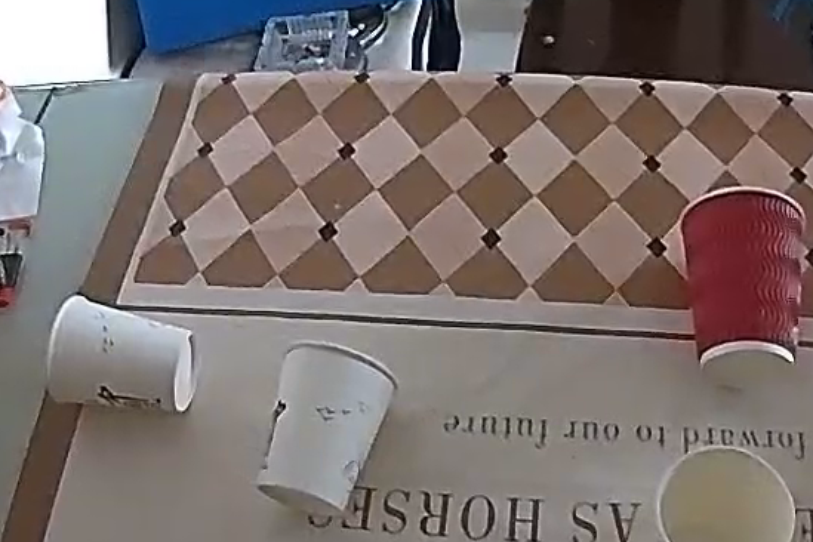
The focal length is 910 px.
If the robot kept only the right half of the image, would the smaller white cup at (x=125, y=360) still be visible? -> No.
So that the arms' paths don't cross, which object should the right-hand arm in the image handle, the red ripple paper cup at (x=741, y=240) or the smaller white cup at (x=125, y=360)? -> The red ripple paper cup.
